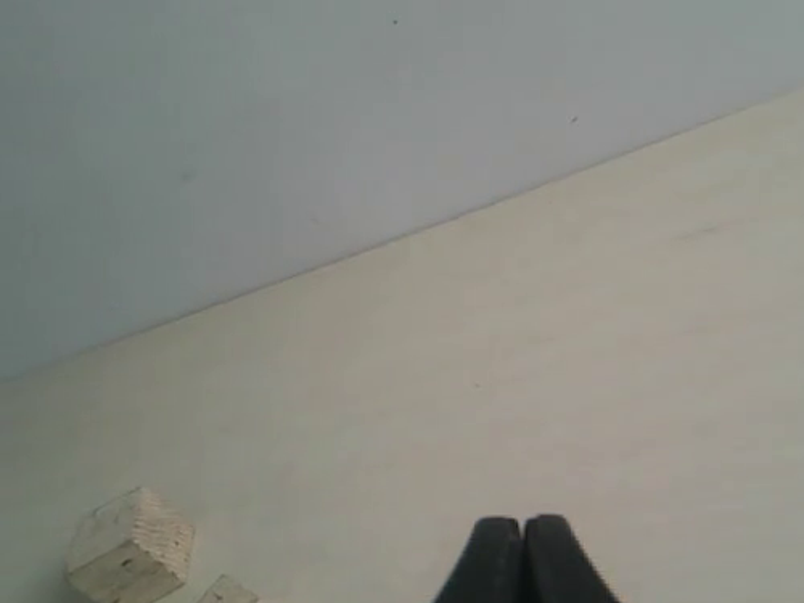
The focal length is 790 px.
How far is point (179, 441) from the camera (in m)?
0.614
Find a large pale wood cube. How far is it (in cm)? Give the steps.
Pixel: (131, 550)
Edge pixels: (85, 516), (173, 589)
Apparent size = √((173 - 85)² + (589 - 516)²) = 114 px
Real size ≈ 7.1 cm
Distance from the camera = focal length × real size / apparent size = 790 × 7.1 / 114 = 49.2 cm
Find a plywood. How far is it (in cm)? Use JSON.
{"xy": [734, 346], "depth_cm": 43.2}
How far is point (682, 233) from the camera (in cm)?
52.6
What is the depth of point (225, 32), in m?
0.589
